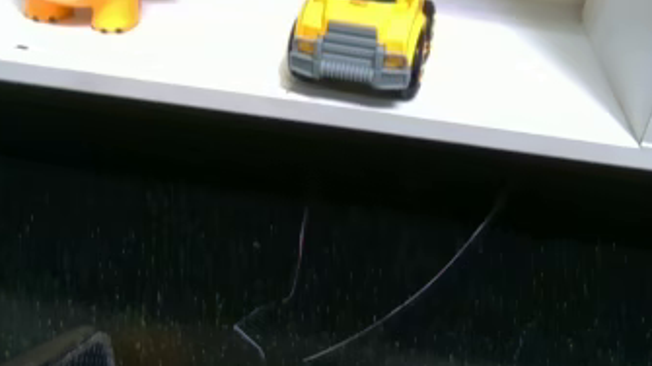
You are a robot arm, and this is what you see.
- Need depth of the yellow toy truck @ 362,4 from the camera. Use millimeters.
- 278 millimetres.
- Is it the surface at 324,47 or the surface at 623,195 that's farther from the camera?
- The surface at 623,195.
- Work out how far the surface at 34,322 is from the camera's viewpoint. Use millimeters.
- 301 millimetres.
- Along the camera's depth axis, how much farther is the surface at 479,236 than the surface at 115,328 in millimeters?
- 69 millimetres.
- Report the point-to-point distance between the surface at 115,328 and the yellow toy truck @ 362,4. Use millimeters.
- 185 millimetres.
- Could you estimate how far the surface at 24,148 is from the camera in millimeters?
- 417 millimetres.
